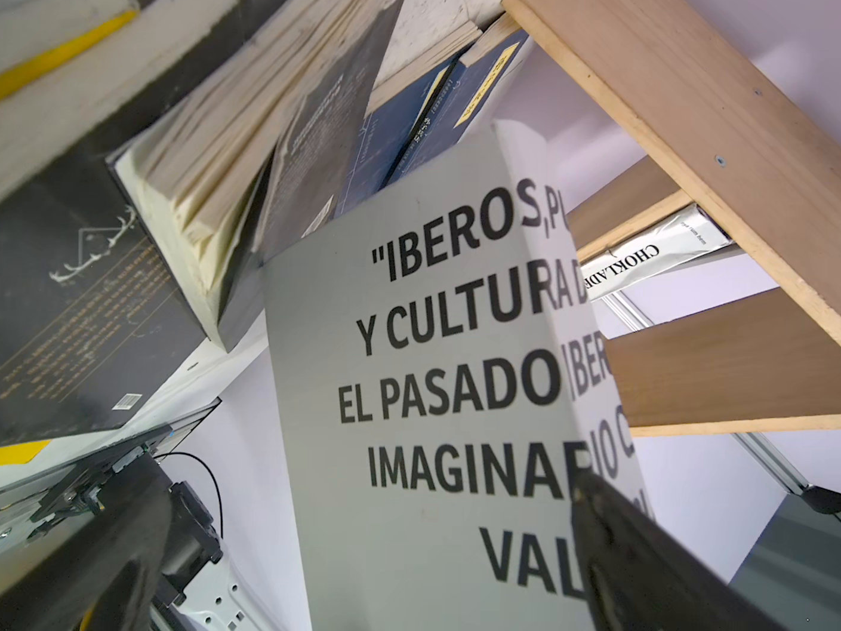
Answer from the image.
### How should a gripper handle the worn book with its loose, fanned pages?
Hold it gently by both covers so the pages stay together and do not bend or tear.

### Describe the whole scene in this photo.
A pale book with large black Spanish text on its cover is in the foreground, between the dark, blurry fingers of a gripper. Dark and blue books, one with its pages fanned out, are to the left and behind it. Wooden boards and a silvery package are on the right, and some black equipment is at the lower left.

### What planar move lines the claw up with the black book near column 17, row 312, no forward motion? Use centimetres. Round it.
left: 9; up: 3

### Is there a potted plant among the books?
No, there is no potted plant in view.

